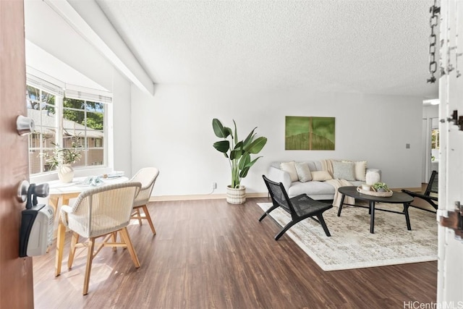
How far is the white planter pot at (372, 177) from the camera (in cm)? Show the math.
Endpoints: (373, 169), (373, 184)
Actual size ≈ 24.2 cm
Apparent size = 184 − 169 = 15 px
Focal length ≈ 200 px
Depth = focal length × actual size ÷ apparent size = 200 × 24.2 ÷ 15 = 322.7 cm
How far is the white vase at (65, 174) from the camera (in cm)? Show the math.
Endpoints: (65, 164), (65, 183)
Actual size ≈ 21.2 cm
Apparent size = 183 − 164 = 19 px
Depth = focal length × actual size ÷ apparent size = 200 × 21.2 ÷ 19 = 223.2 cm
